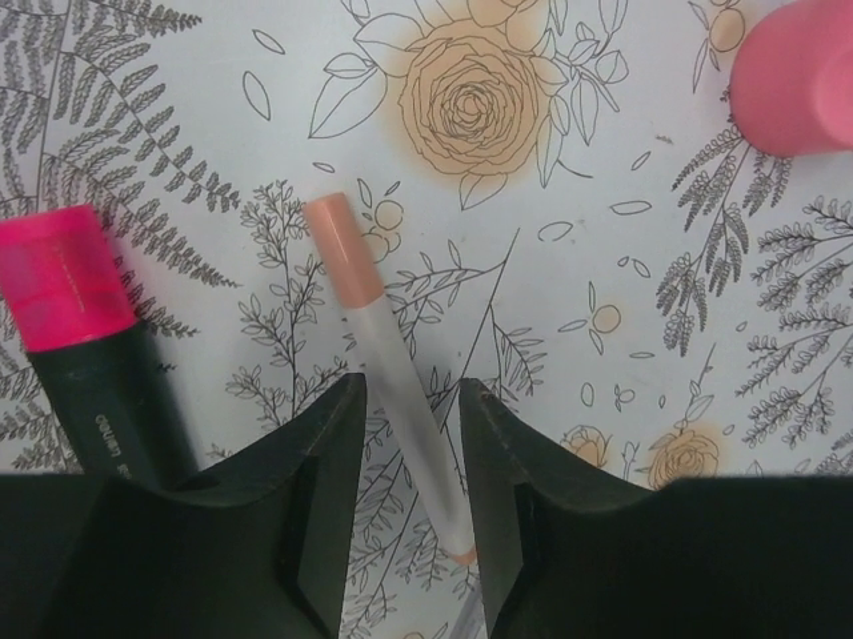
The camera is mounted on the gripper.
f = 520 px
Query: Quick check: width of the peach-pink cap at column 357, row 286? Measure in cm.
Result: 1.3 cm
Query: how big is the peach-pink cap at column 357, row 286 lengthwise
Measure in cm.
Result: 3.1 cm
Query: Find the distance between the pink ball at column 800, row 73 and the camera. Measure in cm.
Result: 13.0 cm
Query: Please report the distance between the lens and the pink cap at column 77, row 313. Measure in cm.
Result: 12.6 cm
